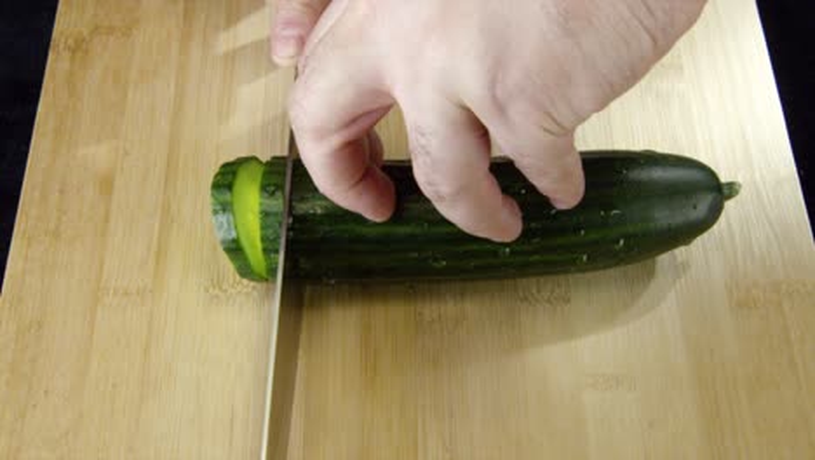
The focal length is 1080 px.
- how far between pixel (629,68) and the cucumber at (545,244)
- about 13.5 cm
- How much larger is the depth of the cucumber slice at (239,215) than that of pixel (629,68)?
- about 12.4 cm
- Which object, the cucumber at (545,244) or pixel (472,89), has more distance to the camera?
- the cucumber at (545,244)
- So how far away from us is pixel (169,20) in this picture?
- about 52.7 cm
